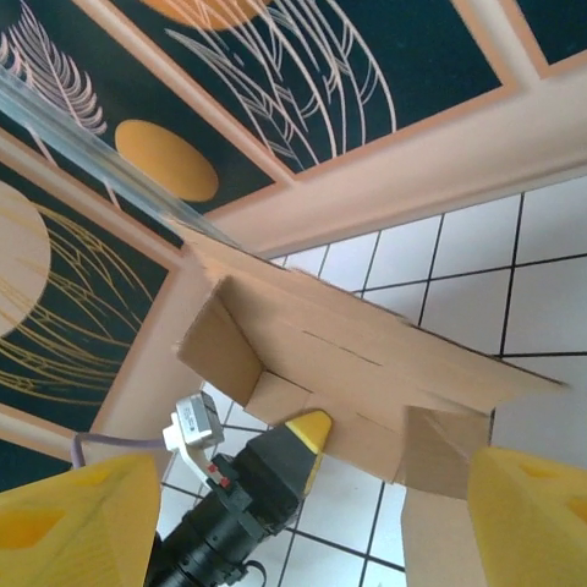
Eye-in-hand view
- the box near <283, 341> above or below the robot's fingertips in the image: Above.
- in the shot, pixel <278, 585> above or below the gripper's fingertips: Below.
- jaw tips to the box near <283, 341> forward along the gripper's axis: 17 centimeters.
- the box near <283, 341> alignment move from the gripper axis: Left: 1 centimeter, down: 7 centimeters.
